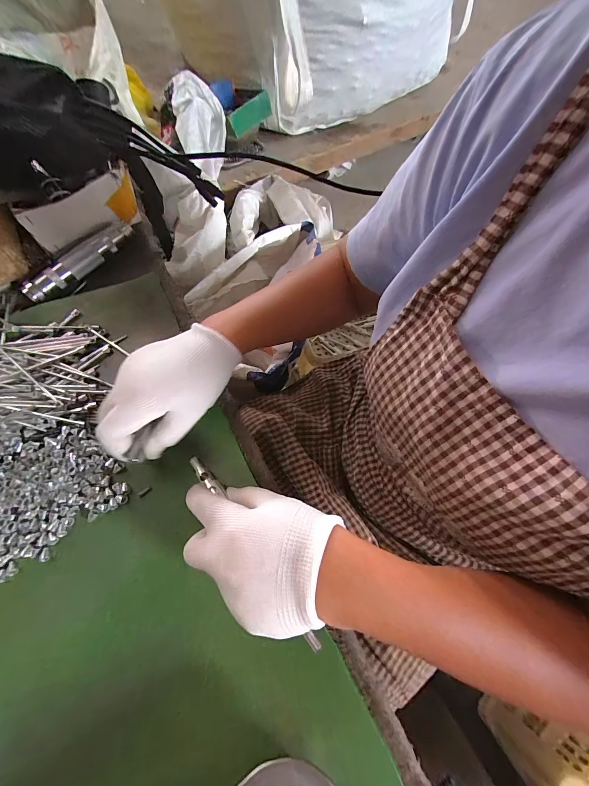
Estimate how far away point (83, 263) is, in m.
0.343
